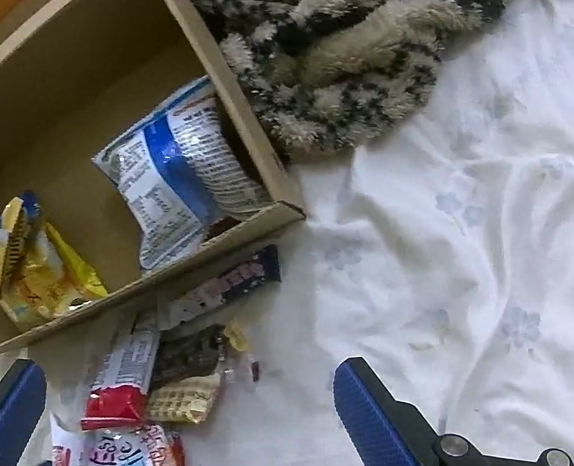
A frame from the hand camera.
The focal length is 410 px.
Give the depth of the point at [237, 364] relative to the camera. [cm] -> 23.9 cm
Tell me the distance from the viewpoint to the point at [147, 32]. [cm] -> 26.9 cm
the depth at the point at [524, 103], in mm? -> 216 mm
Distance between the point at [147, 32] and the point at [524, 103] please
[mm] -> 268 mm
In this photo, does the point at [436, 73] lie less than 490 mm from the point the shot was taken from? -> Yep
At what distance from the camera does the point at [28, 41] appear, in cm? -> 21.0 cm
